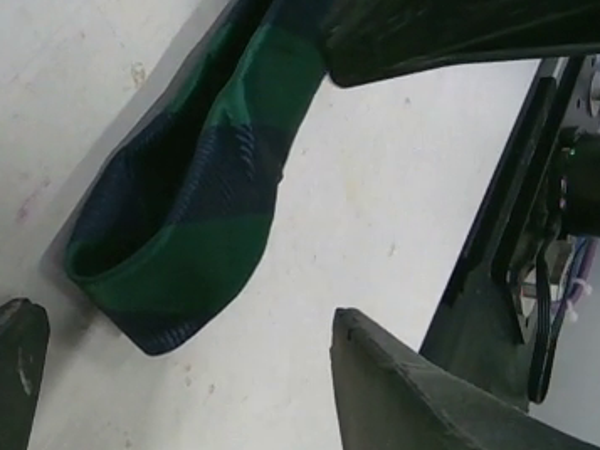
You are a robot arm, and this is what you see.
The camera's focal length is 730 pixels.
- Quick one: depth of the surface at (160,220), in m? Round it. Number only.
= 0.16
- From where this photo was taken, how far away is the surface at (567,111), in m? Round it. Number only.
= 0.46
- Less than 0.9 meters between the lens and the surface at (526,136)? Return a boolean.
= True
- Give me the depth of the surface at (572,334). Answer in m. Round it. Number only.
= 0.55
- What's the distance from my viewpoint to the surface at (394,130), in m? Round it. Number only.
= 0.28
